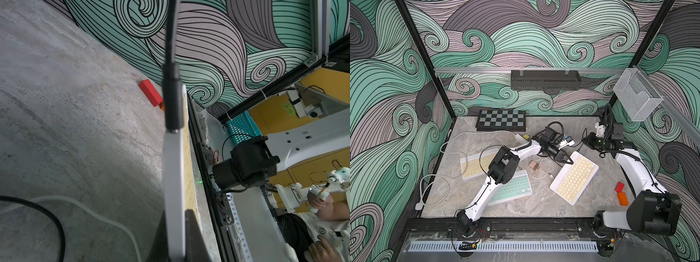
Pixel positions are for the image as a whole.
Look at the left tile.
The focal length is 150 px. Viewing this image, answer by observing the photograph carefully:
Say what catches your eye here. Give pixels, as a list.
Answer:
- black plug (171,100)

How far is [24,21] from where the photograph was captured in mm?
204

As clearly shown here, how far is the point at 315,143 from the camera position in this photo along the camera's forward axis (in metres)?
0.262

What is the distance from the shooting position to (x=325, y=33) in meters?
0.438

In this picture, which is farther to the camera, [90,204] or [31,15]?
[31,15]

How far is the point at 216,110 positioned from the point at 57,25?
0.569 metres

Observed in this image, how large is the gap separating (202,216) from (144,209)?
0.481 feet

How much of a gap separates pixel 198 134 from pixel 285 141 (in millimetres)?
215

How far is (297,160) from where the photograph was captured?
0.272 m

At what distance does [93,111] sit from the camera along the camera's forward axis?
0.217 meters

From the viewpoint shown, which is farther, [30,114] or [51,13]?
[51,13]

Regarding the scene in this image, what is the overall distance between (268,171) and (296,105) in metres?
0.526

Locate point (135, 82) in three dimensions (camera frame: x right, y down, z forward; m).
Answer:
(-0.088, -0.102, 0.331)

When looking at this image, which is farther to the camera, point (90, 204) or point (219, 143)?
point (219, 143)

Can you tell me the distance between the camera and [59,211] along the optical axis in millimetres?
139

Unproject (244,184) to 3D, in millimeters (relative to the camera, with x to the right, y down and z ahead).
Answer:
(153, 111, 321)

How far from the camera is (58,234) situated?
0.431 ft

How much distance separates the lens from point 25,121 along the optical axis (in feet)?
0.501
